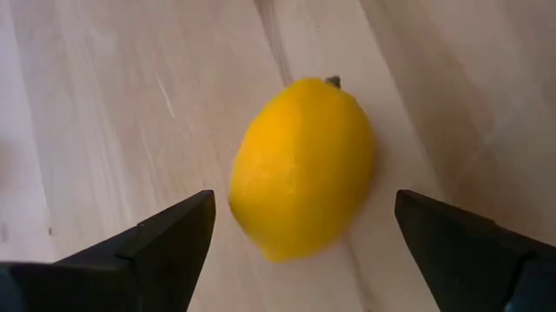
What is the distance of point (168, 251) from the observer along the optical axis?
0.071 metres

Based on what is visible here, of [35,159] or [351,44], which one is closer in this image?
[351,44]

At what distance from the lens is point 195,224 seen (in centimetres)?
8.7

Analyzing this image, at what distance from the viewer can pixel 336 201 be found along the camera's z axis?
0.090m

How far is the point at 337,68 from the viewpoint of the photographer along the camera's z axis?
0.133 meters

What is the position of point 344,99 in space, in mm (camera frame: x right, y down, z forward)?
(22, -20, 96)

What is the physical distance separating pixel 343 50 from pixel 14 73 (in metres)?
0.252

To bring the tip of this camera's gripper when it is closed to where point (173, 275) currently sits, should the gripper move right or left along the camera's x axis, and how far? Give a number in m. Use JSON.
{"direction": "left", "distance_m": 0.038}

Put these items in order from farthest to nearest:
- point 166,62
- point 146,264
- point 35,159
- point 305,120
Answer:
point 35,159 → point 166,62 → point 305,120 → point 146,264

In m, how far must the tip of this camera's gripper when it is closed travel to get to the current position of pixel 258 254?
0.047

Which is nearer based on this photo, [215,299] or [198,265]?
[198,265]

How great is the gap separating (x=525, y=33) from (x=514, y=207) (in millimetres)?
68

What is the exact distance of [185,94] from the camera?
16.1 centimetres

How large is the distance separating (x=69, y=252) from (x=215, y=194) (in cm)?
12.0

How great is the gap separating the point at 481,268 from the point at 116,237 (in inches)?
3.49

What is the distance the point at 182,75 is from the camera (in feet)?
0.535

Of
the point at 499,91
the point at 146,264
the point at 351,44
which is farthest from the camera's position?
the point at 351,44

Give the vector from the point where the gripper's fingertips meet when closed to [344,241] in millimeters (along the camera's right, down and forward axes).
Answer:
(19, 18, 18)

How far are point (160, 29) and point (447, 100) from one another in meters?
0.163

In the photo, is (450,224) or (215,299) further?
(215,299)

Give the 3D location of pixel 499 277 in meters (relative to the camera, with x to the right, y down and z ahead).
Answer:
(0.049, 0.027, 0.062)

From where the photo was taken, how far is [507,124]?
10.9cm

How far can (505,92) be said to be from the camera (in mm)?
110

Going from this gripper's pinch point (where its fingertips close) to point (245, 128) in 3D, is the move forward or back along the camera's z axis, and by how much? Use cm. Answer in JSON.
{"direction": "forward", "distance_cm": 3.8}

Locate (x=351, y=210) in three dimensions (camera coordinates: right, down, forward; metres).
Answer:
(0.025, 0.018, 0.097)

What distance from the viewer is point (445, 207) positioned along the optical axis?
87 millimetres

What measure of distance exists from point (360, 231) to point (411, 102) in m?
0.061
